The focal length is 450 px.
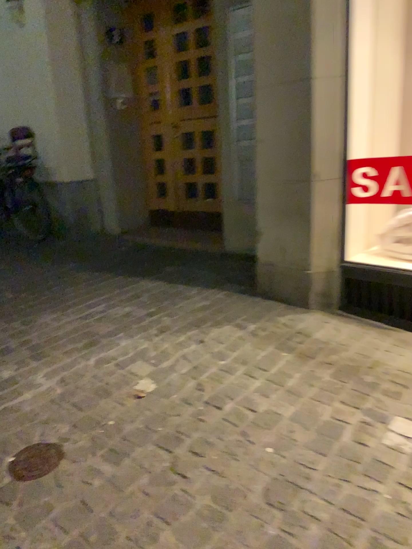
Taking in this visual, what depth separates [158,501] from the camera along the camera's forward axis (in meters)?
1.41

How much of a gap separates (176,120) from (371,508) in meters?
3.67

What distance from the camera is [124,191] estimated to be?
466 centimetres

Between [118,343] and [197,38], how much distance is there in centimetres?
287

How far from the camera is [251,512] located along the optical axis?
1366mm

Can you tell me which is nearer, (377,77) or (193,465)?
(193,465)

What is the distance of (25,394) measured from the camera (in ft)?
6.56

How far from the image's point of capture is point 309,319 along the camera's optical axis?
260 centimetres

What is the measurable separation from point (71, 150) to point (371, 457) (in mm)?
3777

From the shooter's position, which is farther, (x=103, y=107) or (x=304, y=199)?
(x=103, y=107)

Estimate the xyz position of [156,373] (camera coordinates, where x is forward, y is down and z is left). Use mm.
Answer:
(2121, 491, 227)

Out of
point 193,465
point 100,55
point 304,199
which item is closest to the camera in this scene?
point 193,465

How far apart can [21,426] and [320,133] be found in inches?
81.3

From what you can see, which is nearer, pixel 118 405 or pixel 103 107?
pixel 118 405

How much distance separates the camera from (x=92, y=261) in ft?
12.7

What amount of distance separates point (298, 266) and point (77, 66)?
9.62 ft

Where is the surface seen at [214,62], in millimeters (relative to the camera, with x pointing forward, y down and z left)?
(3566, -1628, -75)

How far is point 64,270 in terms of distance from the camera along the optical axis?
3.68m

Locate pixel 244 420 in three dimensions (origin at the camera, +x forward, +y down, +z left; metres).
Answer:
(1.77, 0.60, -0.16)

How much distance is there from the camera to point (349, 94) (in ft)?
8.74

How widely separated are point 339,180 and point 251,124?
34.5 inches

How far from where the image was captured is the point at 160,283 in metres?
3.26

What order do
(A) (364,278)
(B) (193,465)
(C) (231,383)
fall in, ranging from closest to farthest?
(B) (193,465), (C) (231,383), (A) (364,278)
